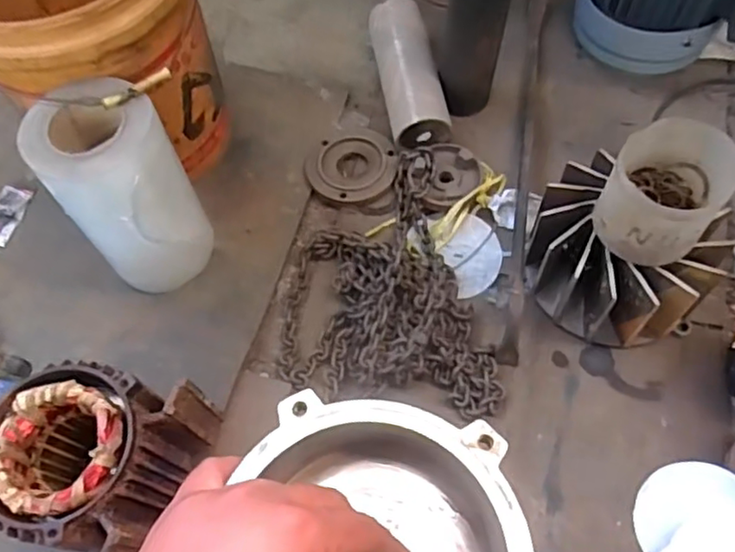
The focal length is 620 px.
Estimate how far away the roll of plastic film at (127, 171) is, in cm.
73.9
